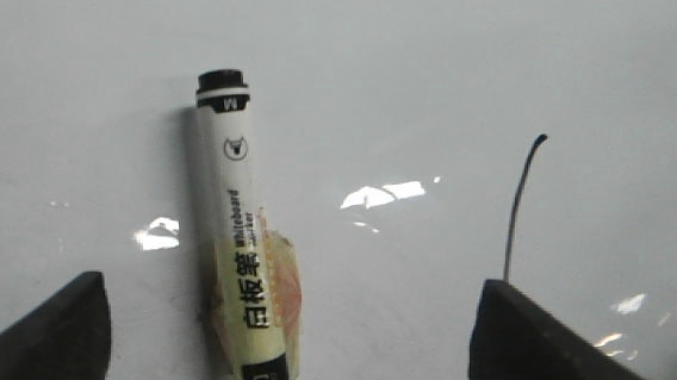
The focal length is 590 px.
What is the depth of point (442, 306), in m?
0.225
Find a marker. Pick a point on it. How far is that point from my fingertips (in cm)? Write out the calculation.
Where the fingertips would meet: pixel (294, 317), depth ≈ 11.6 cm
Marker: pixel (252, 311), depth ≈ 16.2 cm
Ahead = object depth − fingertip depth = 16.2 − 11.6 = 4.6 cm
Right of the fingertips ≈ -1.2 cm
Down from the fingertips ≈ 1.1 cm
Distance = √(ahead² + right² + down²) = √(4.6² + (-1.2)² + 1.1²) = 4.9 cm
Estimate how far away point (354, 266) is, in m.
0.210
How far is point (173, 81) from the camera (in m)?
0.186
